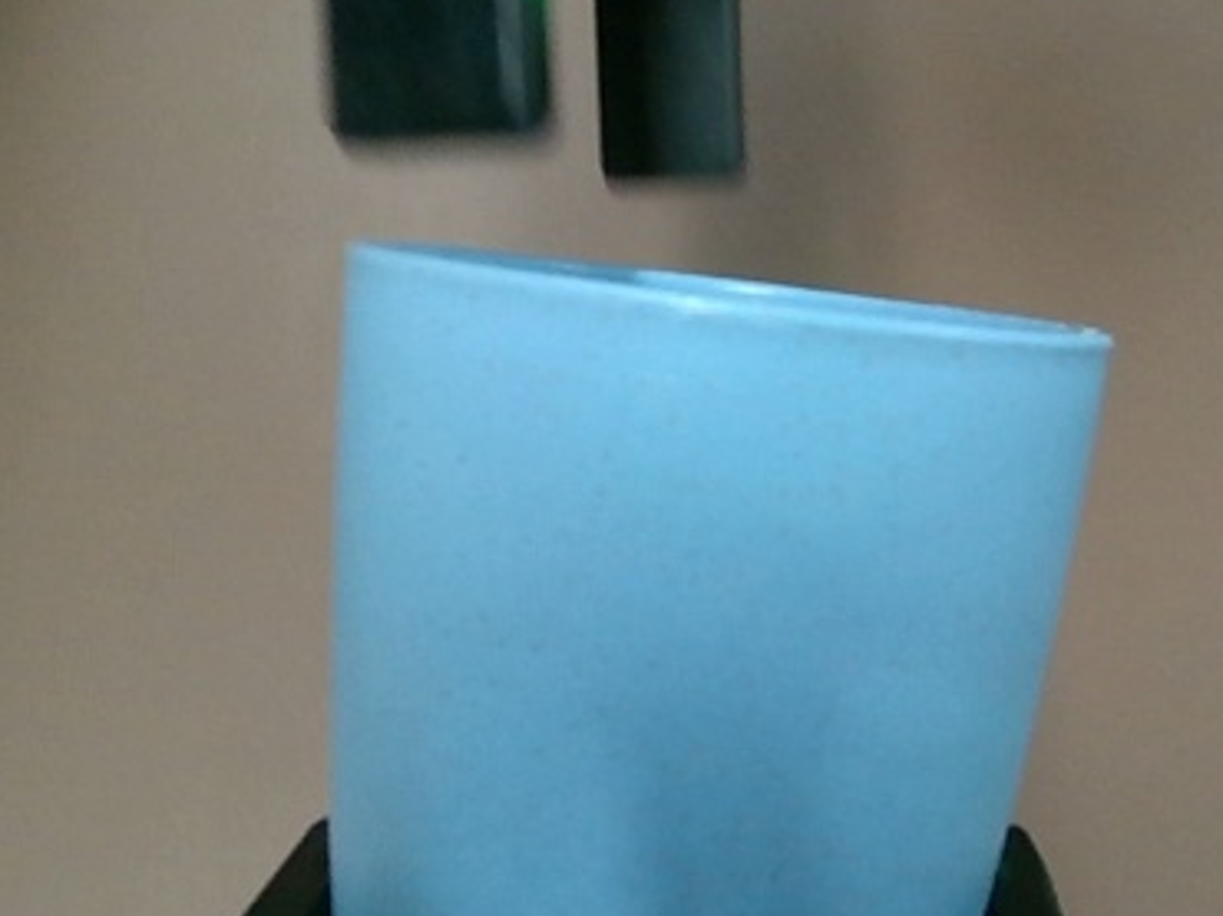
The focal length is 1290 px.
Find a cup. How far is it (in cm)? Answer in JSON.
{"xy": [709, 553], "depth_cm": 9.6}
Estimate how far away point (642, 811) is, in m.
0.102
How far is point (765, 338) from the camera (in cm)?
9.1
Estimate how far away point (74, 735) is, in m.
0.438
